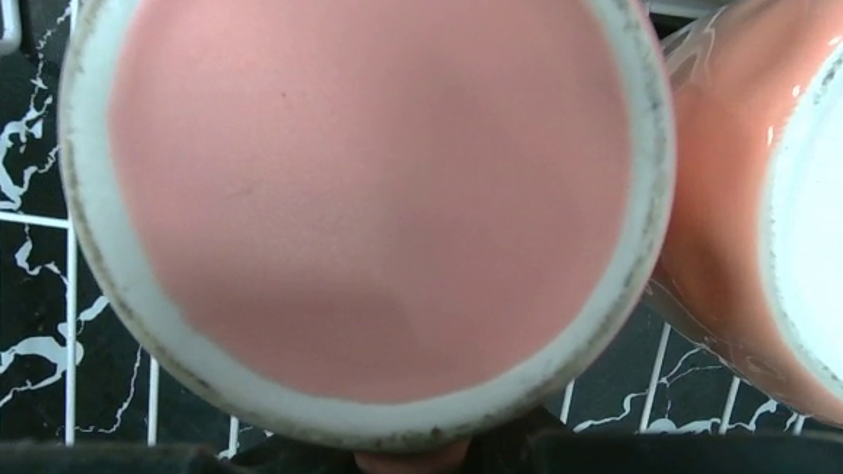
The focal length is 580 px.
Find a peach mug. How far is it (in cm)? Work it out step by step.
Position in the image: (368, 161)
Edge pixels: (66, 191), (673, 191)
Size in the image = 673 - 66 = 607 px
Actual size: about 6.1 cm
Distance from the camera = focal length * actual size / size in the image = 580 * 6.1 / 607 = 5.8 cm
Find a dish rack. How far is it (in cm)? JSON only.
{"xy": [673, 362], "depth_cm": 22.7}
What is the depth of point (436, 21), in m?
0.06
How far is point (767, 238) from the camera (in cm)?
8.3
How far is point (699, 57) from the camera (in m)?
0.10
